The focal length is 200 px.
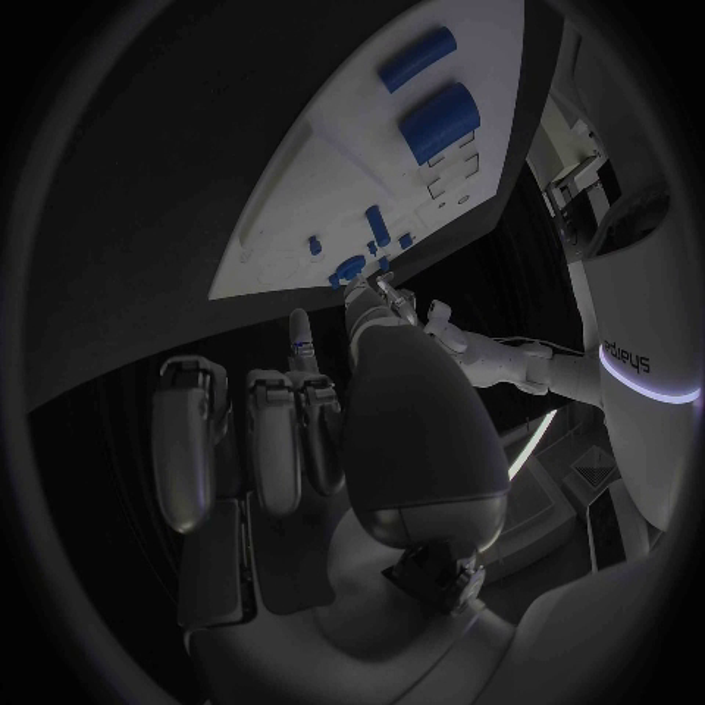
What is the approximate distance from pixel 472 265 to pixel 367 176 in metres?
1.419

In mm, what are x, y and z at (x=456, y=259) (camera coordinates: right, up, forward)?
(766, 523, 1217)

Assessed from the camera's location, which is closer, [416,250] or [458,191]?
[458,191]

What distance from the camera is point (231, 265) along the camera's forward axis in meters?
0.192

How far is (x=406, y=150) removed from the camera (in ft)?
0.482

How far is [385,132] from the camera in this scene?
0.403 feet

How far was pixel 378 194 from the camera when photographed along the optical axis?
0.592 feet

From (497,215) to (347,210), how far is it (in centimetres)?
53.2

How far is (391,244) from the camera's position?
36.4cm

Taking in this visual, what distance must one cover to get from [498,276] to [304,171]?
1.528m

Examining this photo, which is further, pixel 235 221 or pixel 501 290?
pixel 501 290

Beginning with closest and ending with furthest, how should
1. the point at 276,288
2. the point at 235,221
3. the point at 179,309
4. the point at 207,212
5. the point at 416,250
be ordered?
the point at 207,212 < the point at 235,221 < the point at 179,309 < the point at 276,288 < the point at 416,250

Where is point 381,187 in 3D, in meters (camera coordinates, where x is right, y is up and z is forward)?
(0.034, 0.134, 0.173)

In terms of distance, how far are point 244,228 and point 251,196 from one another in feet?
0.087

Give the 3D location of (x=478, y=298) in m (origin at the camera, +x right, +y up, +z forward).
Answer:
(0.929, 0.300, 1.209)

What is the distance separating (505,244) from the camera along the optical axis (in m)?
1.036

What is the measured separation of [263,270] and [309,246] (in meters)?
0.073

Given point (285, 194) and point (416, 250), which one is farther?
point (416, 250)

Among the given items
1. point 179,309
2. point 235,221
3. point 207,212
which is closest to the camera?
point 207,212

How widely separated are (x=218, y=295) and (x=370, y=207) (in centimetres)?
21.8

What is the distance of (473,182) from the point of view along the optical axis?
0.224m

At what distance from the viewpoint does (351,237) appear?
0.262 metres

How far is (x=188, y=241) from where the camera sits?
0.441 feet
